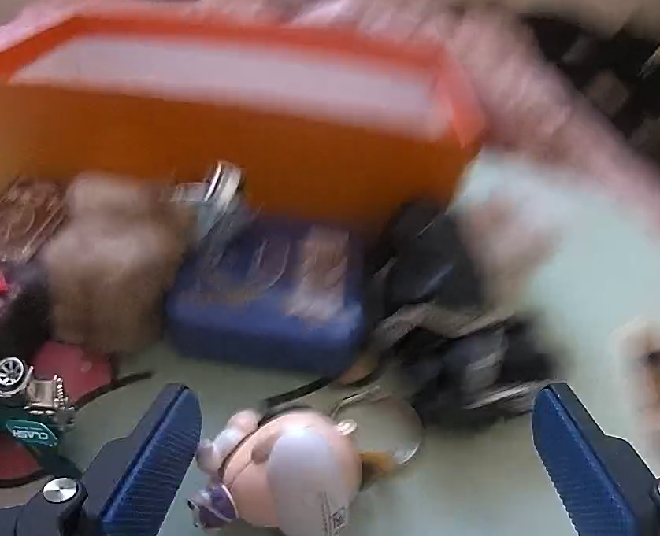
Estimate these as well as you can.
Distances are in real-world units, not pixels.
What's the spatial distance between the spot at pixel (239, 482) and the spot at pixel (570, 318)?
Answer:
They're about 17.7 centimeters apart.
need distance the spot at pixel (298, 48) to the spot at pixel (214, 268)
Answer:
~18.0 centimeters
Order the spot at pixel (298, 48) and the spot at pixel (398, 462) by distance to the camera: which is closest?
Answer:
Looks like the spot at pixel (398, 462).
I want to know how far the spot at pixel (570, 318) is from the camera.
Answer:
It's about 21.4 centimeters away.
How far from the camera would you say the spot at pixel (465, 499) is?
Answer:
That's 13.8 centimeters.
Of the two, the spot at pixel (239, 482) and the spot at pixel (214, 268), which one is farther back?
Answer:
The spot at pixel (214, 268) sits farther back.
How far apart, point to point, are the spot at pixel (398, 462) and the spot at pixel (305, 191)?
Answer:
About 10.7 centimeters apart.
